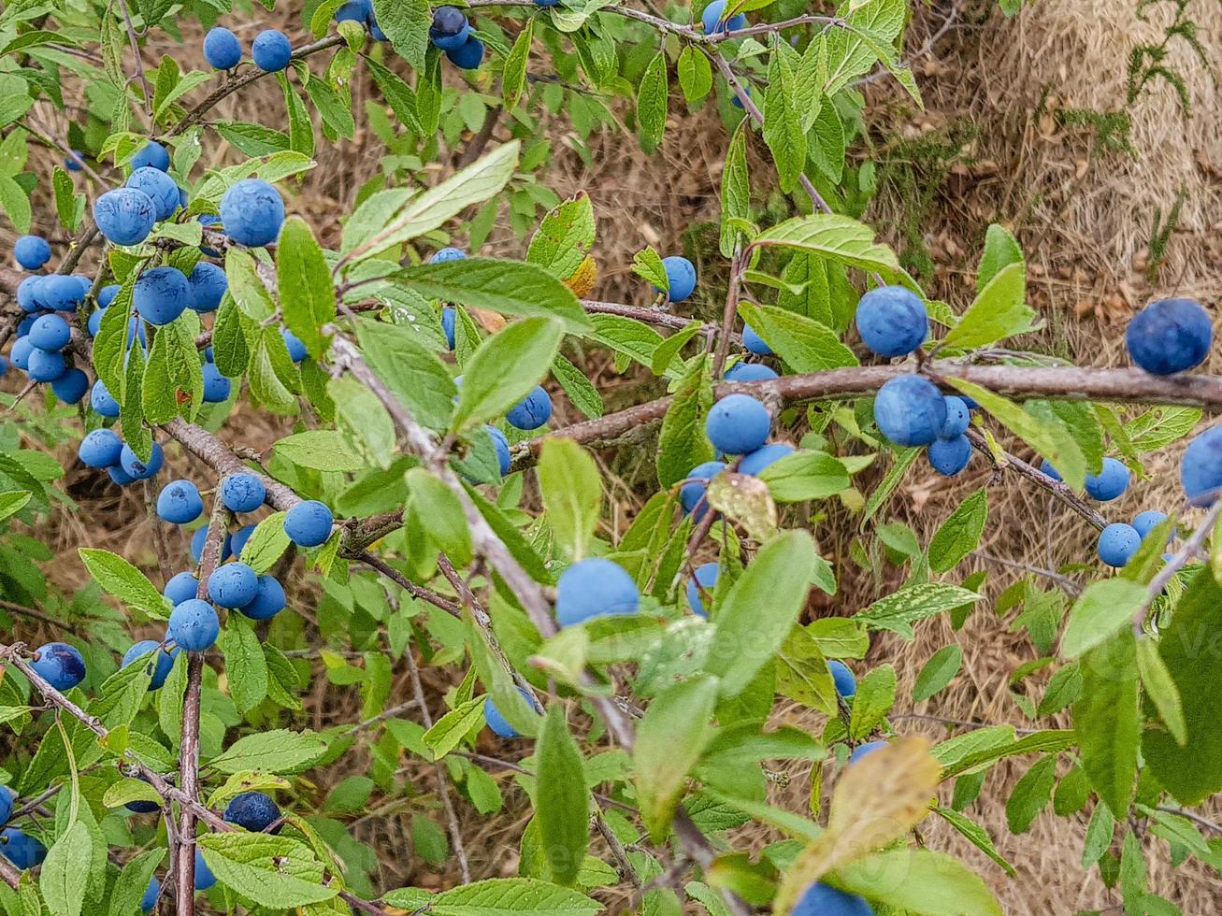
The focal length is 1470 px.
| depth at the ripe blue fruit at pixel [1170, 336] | 0.24 meters. |
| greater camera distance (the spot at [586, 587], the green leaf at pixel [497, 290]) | The green leaf at pixel [497, 290]. |
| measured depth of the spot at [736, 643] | 0.22 meters. |
